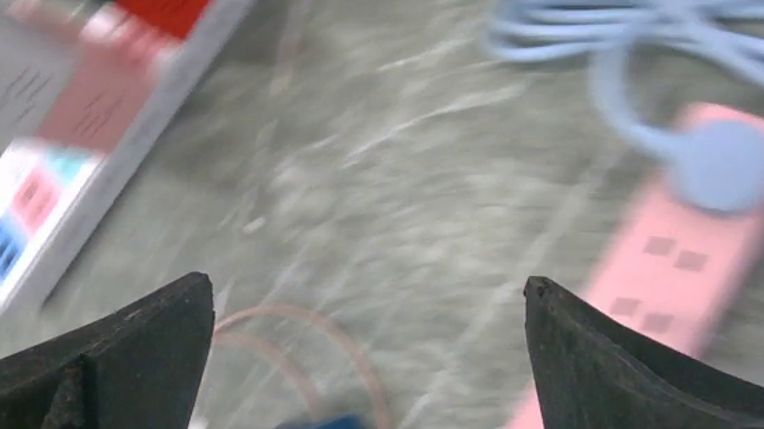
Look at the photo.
If the camera wanted to lean toward the round grey-blue plug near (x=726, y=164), which way would it lean, right or left?
right
Hand placement for shoving the round grey-blue plug toward the gripper: left or right side of it, from the camera's view?
right
Would shifting the gripper slightly rightward, as seen by the camera, bring it nearer to the pink power strip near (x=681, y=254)?
yes
